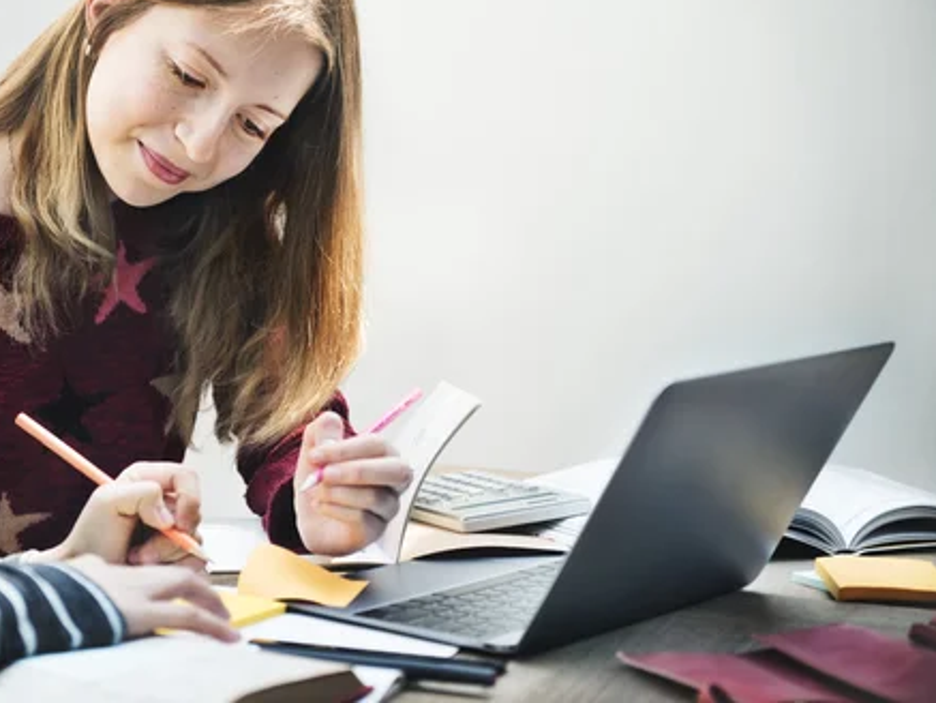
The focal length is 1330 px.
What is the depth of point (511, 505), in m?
1.134
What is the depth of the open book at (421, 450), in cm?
104.6
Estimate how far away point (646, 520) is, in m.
0.821
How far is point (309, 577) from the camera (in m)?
0.878
